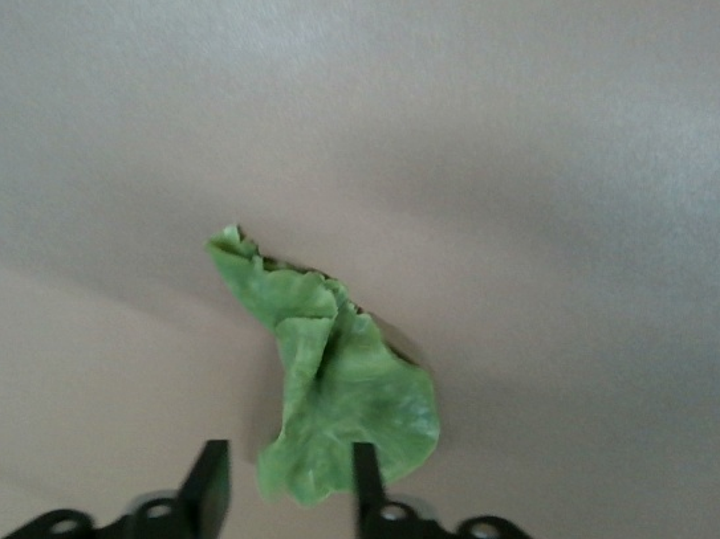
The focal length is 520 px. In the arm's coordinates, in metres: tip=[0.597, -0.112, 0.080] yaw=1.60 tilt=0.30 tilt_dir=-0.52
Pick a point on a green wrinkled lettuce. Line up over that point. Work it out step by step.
Green wrinkled lettuce: at (350, 391)
Where the gripper would land: (324, 370)
Error right in the image ≈ 0.012 m
Error up in the image ≈ -0.010 m
Image right, in the arm's axes = (cos(yaw), sin(yaw)) = (cos(1.60), sin(1.60)) = (-0.029, 1.000)
Image up, in the arm's axes = (-sin(yaw), cos(yaw)) = (-1.000, -0.029)
Move = error right × image right + error up × image up = 0.012 × (-0.029, 1.000) + (-0.010) × (-1.000, -0.029) = (0.010, 0.012) m
New position = tip + move = (0.597, -0.112) + (0.010, 0.012) = (0.607, -0.100) m
Length of the move = √(0.010² + 0.012²) = 0.016 m
Lined up to begin with (within 0.02 m)? 0.016 < 0.02, so yes
